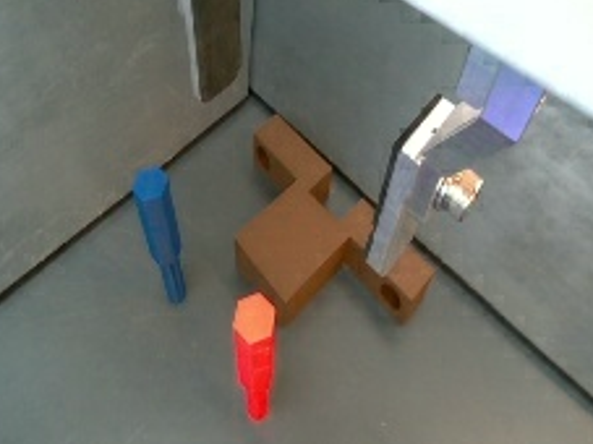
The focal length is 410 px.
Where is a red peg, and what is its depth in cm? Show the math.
Pixel: (254, 314)
Edges: (237, 355), (274, 357)
Span in pixels = sqrt((274 - 237)^2 + (357 - 355)^2) = 37 px
Real span: about 2.0 cm
Distance from the camera = focal length * real span / span in pixels = 410 * 2.0 / 37 = 22.2 cm
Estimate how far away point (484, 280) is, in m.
0.33
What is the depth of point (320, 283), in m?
0.33
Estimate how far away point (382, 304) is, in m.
0.33
